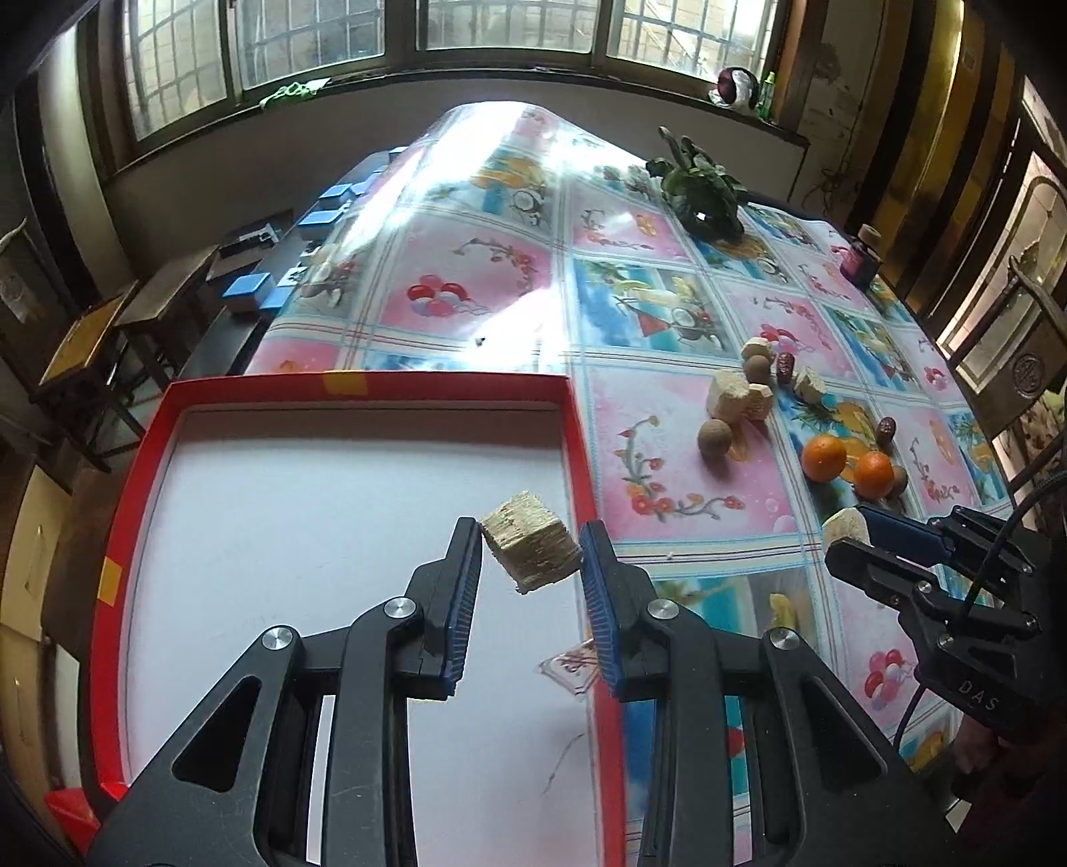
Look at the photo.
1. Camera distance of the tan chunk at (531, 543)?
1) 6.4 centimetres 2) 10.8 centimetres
2
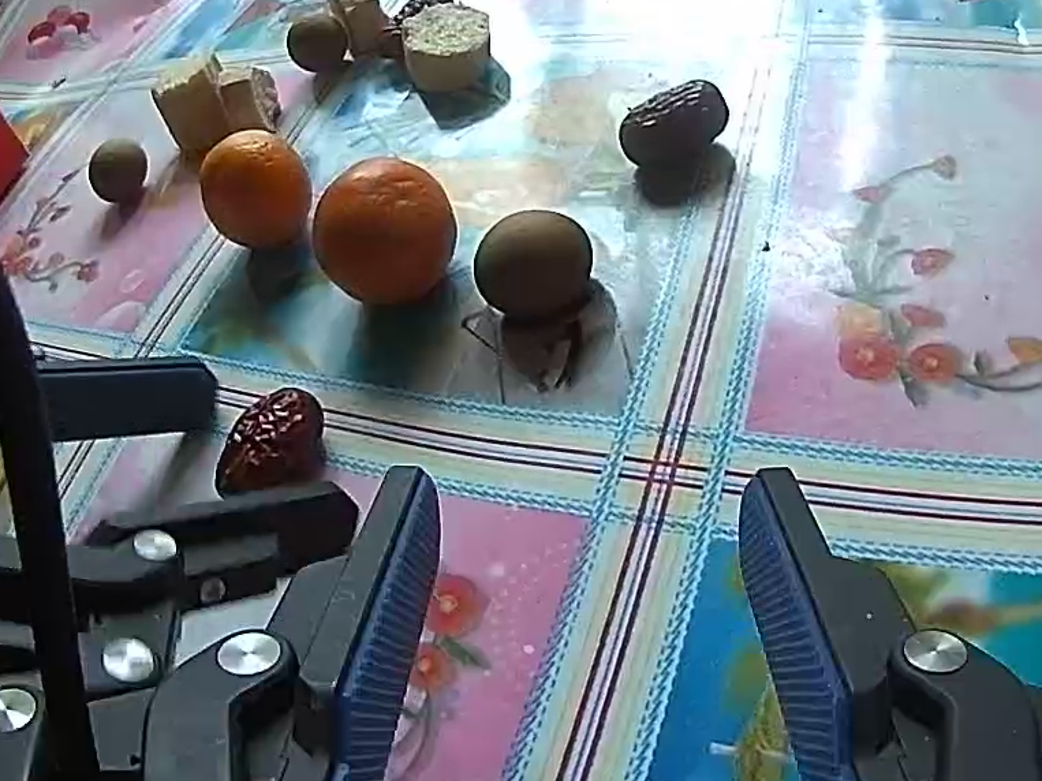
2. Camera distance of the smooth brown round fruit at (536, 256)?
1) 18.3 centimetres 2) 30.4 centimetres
1
